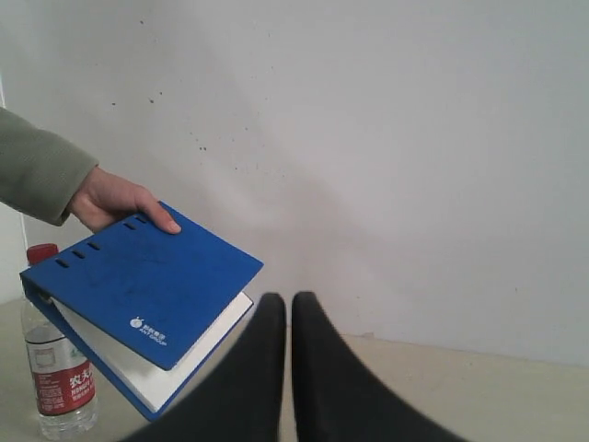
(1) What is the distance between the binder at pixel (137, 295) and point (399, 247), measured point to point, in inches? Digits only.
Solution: 17.8
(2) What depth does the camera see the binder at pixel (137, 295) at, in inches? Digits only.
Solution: 13.8
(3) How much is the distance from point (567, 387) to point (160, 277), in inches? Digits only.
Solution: 21.0
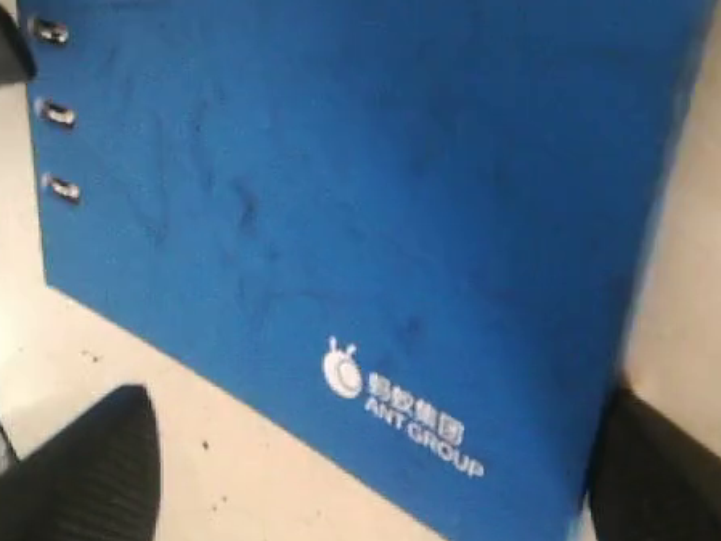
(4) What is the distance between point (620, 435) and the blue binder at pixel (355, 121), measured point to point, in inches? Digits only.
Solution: 2.3
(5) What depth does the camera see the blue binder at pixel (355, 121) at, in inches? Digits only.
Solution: 4.7
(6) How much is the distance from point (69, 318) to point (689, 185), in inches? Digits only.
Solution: 8.4
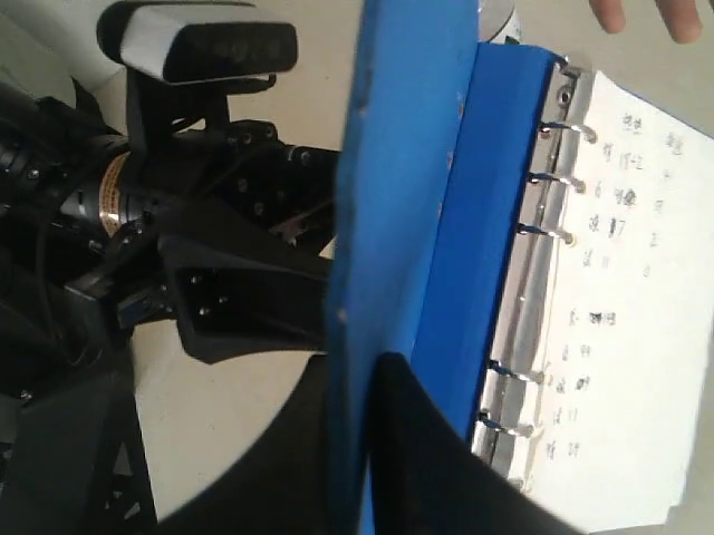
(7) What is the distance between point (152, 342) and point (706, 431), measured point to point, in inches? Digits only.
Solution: 17.1
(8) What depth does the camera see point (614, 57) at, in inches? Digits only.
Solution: 18.1
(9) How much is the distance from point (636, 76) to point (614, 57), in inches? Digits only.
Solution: 1.2
